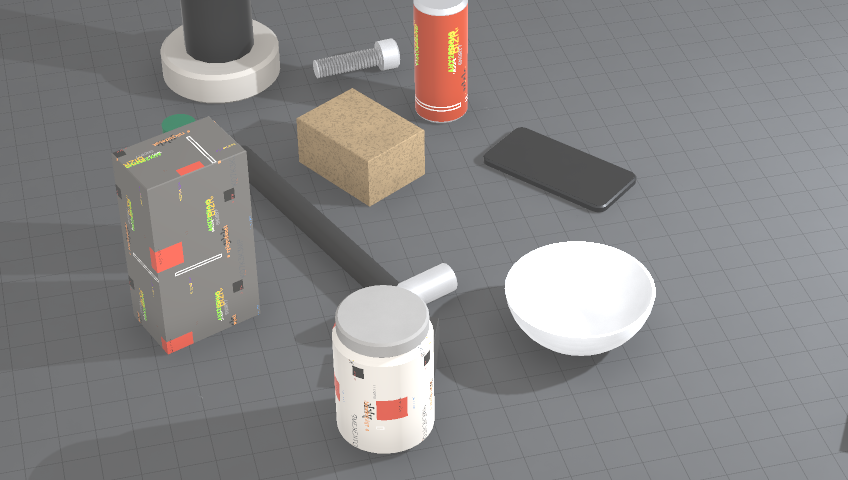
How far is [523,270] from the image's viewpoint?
166.5cm

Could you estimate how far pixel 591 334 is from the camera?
1.649 meters

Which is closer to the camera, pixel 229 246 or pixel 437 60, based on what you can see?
pixel 229 246

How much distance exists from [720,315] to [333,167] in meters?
0.400

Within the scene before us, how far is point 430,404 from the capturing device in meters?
1.536

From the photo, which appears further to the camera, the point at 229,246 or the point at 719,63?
the point at 719,63

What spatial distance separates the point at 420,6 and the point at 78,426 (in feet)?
1.771

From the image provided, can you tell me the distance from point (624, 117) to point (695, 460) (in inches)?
19.05

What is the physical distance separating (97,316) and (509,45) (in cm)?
57.7

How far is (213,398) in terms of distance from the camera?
1.597 metres

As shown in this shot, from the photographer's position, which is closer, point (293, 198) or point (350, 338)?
point (350, 338)

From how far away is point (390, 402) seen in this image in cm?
150.1

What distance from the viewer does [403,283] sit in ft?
5.483

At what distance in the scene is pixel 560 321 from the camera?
1.663m

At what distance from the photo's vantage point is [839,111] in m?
1.915

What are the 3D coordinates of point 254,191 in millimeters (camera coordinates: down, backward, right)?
(-47, -1822, -163)

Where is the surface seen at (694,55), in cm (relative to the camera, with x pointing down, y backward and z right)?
(-19.4, -199.9, 28.5)

